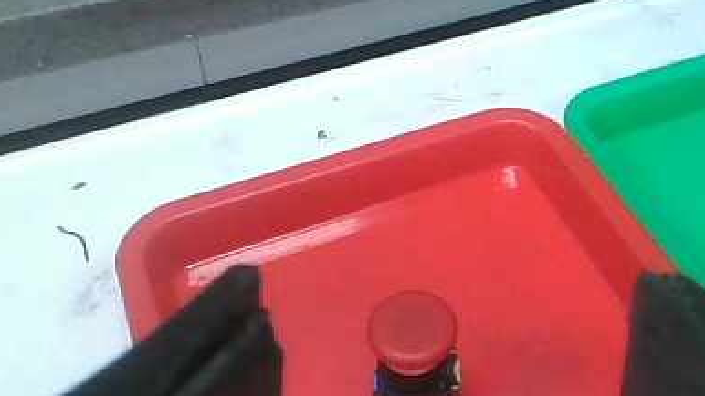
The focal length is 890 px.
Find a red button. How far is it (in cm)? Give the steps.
Location: (411, 325)
Edge pixels: (374, 352), (451, 313)
Size in the image = √((451 - 374)² + (352 - 313)²) = 86 px
Actual size ≈ 3.6 cm
Distance from the camera = focal length × actual size / size in the image = 890 × 3.6 / 86 = 37.3 cm
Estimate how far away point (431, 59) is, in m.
0.64
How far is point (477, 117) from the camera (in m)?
0.55
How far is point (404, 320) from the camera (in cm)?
37.9
